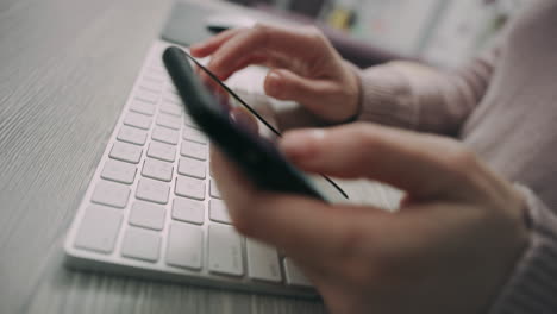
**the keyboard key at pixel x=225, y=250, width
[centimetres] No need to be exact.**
Best guess: 2 cm.

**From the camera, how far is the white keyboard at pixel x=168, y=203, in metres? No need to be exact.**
Close to 0.25 m.

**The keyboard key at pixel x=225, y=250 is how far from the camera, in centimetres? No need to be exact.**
I'd estimate 23 cm.

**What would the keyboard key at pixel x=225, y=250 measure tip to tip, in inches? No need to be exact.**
Looks like 1 in.

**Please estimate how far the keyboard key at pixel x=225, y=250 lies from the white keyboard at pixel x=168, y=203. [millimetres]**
roughly 46 mm

